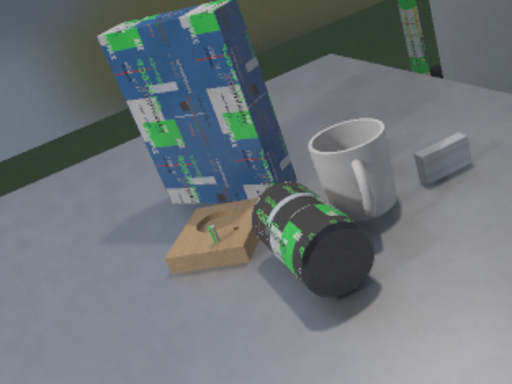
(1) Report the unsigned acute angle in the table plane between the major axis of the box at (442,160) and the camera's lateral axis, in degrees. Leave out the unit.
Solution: 21
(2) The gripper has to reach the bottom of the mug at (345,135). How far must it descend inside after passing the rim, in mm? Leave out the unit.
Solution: 72
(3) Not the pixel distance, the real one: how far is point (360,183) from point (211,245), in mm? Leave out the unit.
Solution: 165
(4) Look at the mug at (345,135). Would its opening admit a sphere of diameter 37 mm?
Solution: yep
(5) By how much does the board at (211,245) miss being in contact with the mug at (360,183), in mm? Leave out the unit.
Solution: 72
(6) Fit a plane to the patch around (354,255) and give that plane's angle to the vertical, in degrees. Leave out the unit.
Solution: 0
